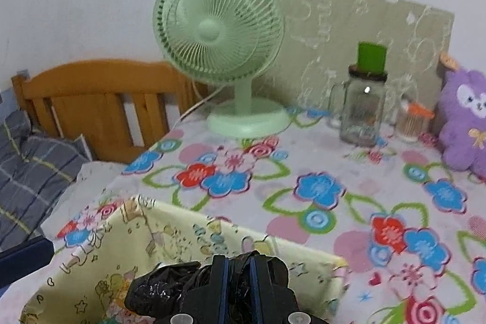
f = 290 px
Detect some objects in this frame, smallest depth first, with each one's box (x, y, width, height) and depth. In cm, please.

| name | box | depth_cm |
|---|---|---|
| glass jar | [329, 65, 58, 82] | 45.5 |
| small plastic container | [395, 98, 39, 45] | 46.5 |
| wooden headboard | [12, 59, 186, 104] | 85.9 |

